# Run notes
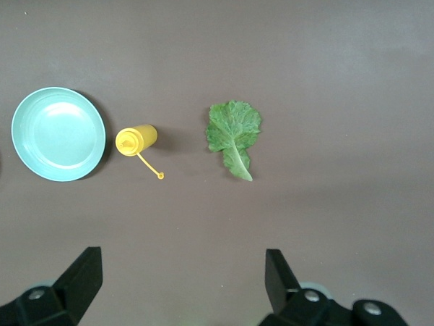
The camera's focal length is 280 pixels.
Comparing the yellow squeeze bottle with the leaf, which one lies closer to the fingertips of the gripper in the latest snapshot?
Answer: the yellow squeeze bottle
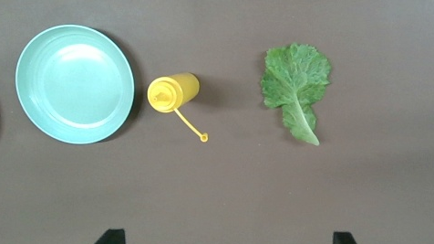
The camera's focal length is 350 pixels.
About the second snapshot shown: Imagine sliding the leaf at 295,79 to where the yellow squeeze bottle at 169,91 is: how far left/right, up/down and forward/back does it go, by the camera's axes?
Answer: left by 7 inches, then down by 1 inch, then back by 5 inches
